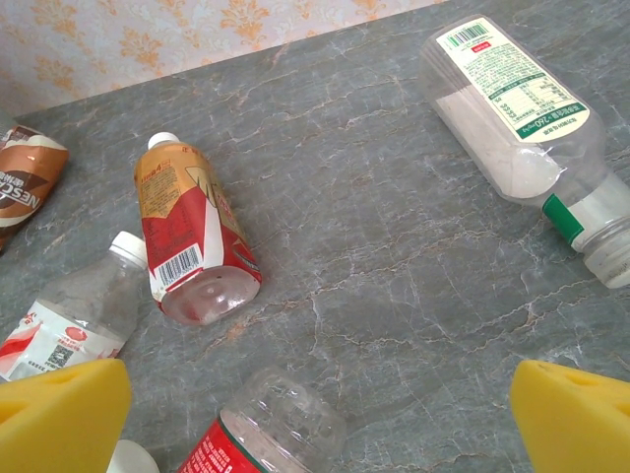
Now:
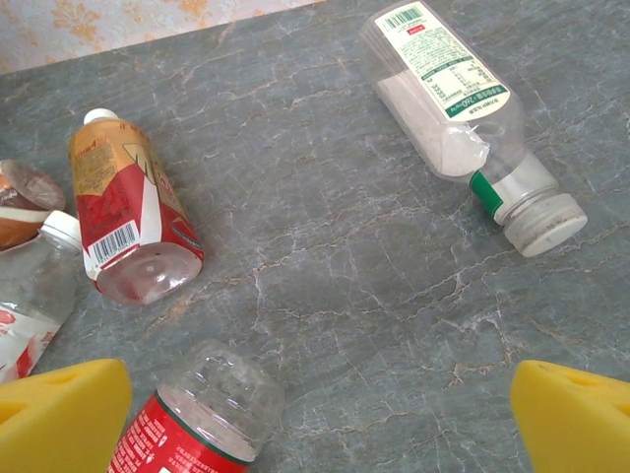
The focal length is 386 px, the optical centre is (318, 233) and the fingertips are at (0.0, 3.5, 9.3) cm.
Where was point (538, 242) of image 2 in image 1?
[627, 274]
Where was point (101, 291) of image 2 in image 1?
[165, 312]
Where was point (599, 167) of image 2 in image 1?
out of view
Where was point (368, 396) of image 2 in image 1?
[434, 432]
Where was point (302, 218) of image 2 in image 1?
[360, 240]
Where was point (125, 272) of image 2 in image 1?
[188, 294]
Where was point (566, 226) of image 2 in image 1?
out of view
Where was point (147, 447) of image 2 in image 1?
out of view
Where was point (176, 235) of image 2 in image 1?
[236, 257]
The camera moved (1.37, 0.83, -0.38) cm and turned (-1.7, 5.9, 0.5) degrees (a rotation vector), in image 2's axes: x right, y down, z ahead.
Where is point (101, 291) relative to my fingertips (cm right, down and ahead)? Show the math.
In image 1: (165, 312)
Lens distortion: small
Corrected for the turn = (165, 312) rotated by (1.7, -5.9, -0.5) degrees = (119, 305)
Shift in x = 119 - 101 = 18 px
Pixels from centre = 119 - 318 = -199 px
Depth = (focal length * move right - pixels from centre * move ahead) / shift = (386 * 1.37 - (-199) * (-0.38)) / 18 = (528.82 - 75.62) / 18 = 453.2 / 18 = 25.2 cm
Right of the camera = (x - centre x) * depth / focal length = (101 - 318) * 25.2 / 386 = -14.2 cm
Down from the camera = (y - centre y) * depth / focal length = (291 - 233) * 25.2 / 386 = 3.8 cm
Offset = (right, down, depth) - fingertips = (-14.2, 3.8, 25.2) - (0.0, 3.5, 9.3) = (-14.2, 0.3, 15.9) cm
Is that point where the fingertips would close? no
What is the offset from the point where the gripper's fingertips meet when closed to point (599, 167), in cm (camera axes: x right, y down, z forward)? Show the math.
In image 1: out of view, so can't triangulate
Depth: about 26.3 cm
Right of the camera: about 19.4 cm
Down from the camera: about -4.6 cm
Offset = (right, down, depth) - fingertips = (19.4, -4.6, 26.3) - (0.0, 3.5, 9.3) = (19.4, -8.1, 17.0) cm
Is that point where the fingertips would close? no
